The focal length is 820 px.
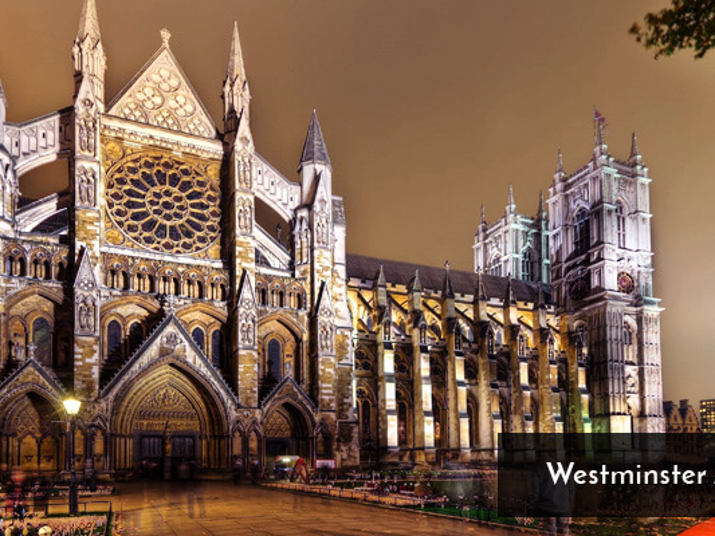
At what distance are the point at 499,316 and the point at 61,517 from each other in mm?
51015

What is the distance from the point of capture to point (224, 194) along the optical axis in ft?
137

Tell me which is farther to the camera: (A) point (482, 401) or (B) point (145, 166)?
(A) point (482, 401)

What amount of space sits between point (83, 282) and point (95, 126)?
7.42m

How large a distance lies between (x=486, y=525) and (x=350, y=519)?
3.32 metres

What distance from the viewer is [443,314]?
54877mm

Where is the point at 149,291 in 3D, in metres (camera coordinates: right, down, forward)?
(-9.78, 1.10, 38.07)

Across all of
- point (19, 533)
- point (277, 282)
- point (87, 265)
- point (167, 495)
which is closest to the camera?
point (19, 533)

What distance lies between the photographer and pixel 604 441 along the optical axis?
62784 millimetres

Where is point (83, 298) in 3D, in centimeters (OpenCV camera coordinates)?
(-1179, 130, 3475)

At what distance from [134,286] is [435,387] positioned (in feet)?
77.4

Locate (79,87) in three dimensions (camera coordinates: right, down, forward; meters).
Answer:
(-12.82, -8.33, 37.21)

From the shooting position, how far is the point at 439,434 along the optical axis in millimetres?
54331

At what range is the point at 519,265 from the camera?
80422mm

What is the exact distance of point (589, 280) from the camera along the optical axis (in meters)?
70.0

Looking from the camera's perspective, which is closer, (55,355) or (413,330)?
(55,355)

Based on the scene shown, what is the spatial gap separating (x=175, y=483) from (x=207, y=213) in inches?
535

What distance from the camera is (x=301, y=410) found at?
40041mm

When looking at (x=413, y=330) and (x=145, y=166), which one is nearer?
(x=145, y=166)

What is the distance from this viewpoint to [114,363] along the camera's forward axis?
36787mm

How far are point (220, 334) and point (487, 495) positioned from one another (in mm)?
16208

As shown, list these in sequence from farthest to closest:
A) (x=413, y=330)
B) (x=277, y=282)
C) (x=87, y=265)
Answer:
(x=413, y=330) > (x=277, y=282) > (x=87, y=265)

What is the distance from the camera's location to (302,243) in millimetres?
42320
